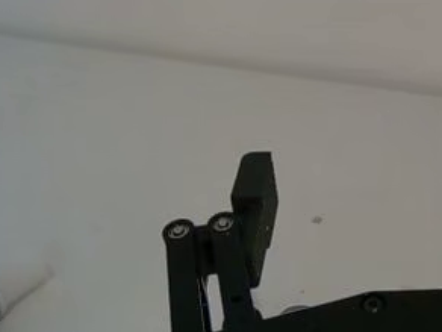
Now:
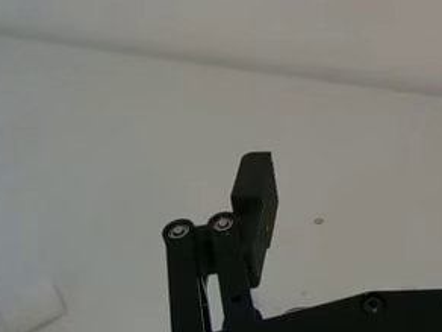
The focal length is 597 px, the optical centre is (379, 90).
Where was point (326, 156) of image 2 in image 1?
[325, 155]
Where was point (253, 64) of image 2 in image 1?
[253, 63]
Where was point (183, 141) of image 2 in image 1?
[183, 140]
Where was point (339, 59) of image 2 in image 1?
[339, 59]
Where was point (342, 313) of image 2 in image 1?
on the gripper
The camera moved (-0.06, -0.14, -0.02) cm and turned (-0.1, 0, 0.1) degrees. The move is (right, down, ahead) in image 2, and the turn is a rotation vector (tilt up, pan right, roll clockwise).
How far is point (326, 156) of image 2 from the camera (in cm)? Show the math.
Match in image 1: (325, 155)
Lens distortion: small
With the camera's turn undone = (325, 155) rotated by (0.1, 0, -0.1) degrees = (325, 154)
Disparity in y = 154 − 156 = -2 px, too small to triangulate
Depth by eye ≈ 41.9 cm
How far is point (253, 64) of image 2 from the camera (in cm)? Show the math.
Match in image 1: (253, 63)
Lens distortion: small
With the camera's turn undone = (253, 63) rotated by (0.1, 0, -0.1) degrees = (253, 62)
Disparity in y = 62 − 64 = -2 px, too small to triangulate
Depth by eye ≈ 54.5 cm
